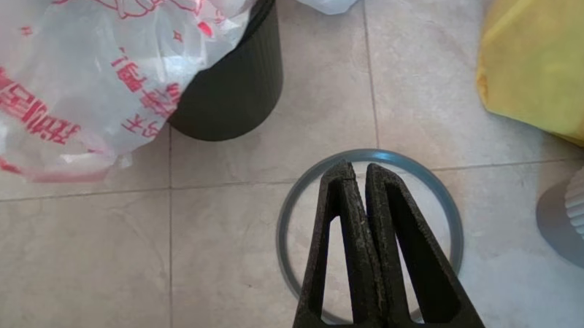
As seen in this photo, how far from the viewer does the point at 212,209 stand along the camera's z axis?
676 mm

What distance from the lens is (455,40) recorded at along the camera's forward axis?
2.326ft

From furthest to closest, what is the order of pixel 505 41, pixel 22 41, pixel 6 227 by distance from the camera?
pixel 6 227 → pixel 505 41 → pixel 22 41

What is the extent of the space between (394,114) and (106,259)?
18.18 inches

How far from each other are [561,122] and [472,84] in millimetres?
157

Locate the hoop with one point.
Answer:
[308, 178]

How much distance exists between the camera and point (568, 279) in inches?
23.79

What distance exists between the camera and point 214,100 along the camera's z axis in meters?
0.550

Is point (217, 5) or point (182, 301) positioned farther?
point (182, 301)

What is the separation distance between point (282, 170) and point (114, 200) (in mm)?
245

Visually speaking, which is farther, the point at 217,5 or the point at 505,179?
the point at 505,179

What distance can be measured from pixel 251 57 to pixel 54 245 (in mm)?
413

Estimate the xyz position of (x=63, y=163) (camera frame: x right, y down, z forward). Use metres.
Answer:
(-0.214, 0.001, 0.453)

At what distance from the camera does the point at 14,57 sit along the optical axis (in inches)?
16.81

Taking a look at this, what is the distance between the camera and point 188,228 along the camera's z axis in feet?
2.205

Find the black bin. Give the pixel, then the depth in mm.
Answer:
(237, 79), 527 mm

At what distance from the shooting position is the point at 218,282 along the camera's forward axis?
64.8 cm

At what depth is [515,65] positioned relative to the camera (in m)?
0.594

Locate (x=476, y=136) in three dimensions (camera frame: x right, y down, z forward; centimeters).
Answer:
(26.8, -4.0, 66.9)
